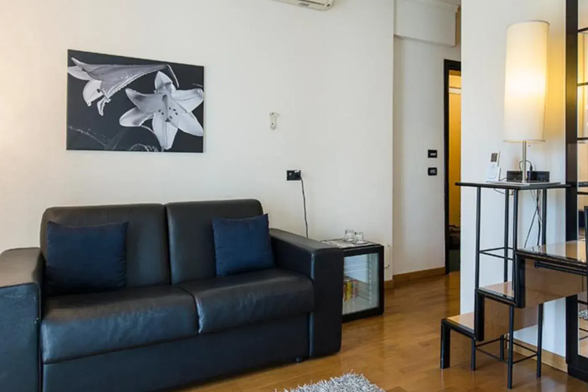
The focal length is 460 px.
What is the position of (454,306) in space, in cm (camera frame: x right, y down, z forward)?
(140, 96, 390)

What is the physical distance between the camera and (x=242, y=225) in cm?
310

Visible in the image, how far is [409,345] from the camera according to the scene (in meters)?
3.09

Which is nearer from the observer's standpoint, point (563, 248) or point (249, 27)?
point (563, 248)

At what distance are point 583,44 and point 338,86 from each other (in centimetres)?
207

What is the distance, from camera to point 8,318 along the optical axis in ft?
6.97

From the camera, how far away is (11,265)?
2.43 m

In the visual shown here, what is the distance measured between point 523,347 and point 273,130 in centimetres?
246

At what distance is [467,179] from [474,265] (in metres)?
0.62

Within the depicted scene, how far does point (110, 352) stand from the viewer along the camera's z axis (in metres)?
2.36

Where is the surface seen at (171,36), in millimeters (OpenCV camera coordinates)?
(-888, -1177, 3445)

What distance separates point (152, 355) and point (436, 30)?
403 cm

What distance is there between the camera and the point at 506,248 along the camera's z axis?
104 inches

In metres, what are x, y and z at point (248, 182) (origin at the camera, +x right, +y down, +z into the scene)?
(-0.35, -0.12, 3.76)

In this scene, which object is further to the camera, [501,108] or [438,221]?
[438,221]

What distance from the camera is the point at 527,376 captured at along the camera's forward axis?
2.59 m

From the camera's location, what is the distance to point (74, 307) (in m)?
2.35

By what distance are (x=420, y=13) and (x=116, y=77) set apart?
301cm

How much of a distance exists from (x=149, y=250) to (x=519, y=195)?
7.84 ft

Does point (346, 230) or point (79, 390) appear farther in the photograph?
point (346, 230)

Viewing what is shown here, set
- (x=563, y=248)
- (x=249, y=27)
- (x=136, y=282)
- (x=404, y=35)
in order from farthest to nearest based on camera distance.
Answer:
(x=404, y=35)
(x=249, y=27)
(x=136, y=282)
(x=563, y=248)

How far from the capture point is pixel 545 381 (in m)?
2.52

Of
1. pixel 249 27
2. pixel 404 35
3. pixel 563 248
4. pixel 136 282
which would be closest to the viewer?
pixel 563 248
